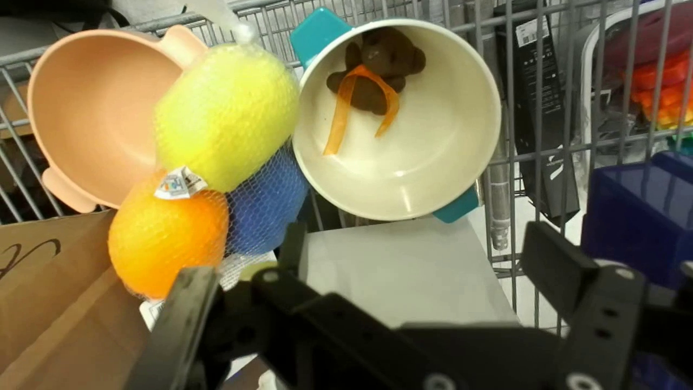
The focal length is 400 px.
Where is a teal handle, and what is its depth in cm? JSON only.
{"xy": [319, 36], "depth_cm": 22.8}
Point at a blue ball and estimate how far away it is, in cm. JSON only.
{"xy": [266, 202], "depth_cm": 24.0}
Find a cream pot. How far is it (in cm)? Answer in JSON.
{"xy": [438, 146], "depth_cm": 28.5}
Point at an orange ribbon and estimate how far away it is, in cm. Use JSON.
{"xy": [339, 122], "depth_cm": 27.5}
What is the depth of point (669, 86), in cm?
64.0
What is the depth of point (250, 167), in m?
0.21
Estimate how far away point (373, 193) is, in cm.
28.5
